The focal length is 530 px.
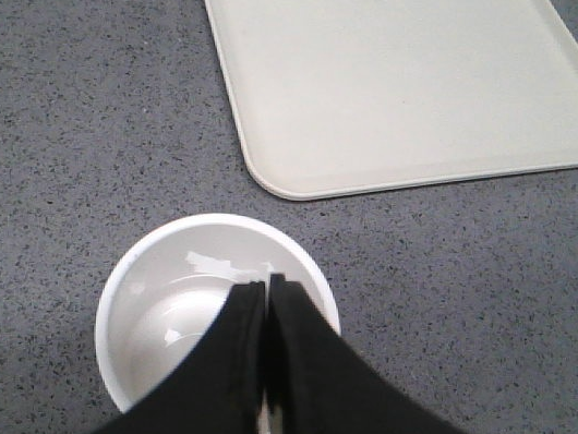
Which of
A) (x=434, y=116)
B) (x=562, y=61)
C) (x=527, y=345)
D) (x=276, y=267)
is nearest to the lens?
(x=276, y=267)

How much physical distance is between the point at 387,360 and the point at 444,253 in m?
0.08

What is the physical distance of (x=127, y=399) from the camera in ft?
0.62

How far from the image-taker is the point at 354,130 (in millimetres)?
373

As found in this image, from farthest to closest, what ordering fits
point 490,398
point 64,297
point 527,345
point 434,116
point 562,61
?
point 562,61
point 434,116
point 527,345
point 490,398
point 64,297

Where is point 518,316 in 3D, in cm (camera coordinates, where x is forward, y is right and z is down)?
(33.6, 13.9, 6.0)

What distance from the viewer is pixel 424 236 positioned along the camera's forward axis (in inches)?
13.66

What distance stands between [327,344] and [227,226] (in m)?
0.14

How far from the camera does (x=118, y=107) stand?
1.112 feet

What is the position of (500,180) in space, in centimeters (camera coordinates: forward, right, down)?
(38.2, 14.7, -2.6)

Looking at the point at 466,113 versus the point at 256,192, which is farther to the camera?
the point at 466,113

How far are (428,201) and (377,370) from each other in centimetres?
12.0

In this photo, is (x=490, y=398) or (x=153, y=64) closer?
(x=490, y=398)

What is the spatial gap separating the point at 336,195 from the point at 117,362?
176mm

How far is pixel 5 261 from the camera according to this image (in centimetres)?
28.0

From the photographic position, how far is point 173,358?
27.8 centimetres

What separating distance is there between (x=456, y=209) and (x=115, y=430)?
0.33 metres

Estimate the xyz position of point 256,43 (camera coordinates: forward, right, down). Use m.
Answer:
(0.389, -0.024, -0.128)

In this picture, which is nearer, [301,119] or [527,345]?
[527,345]

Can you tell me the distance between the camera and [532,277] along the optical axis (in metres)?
0.35

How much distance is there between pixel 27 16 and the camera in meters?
0.35

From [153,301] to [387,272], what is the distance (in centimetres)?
14.4

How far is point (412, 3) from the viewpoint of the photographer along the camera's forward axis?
44.7 centimetres
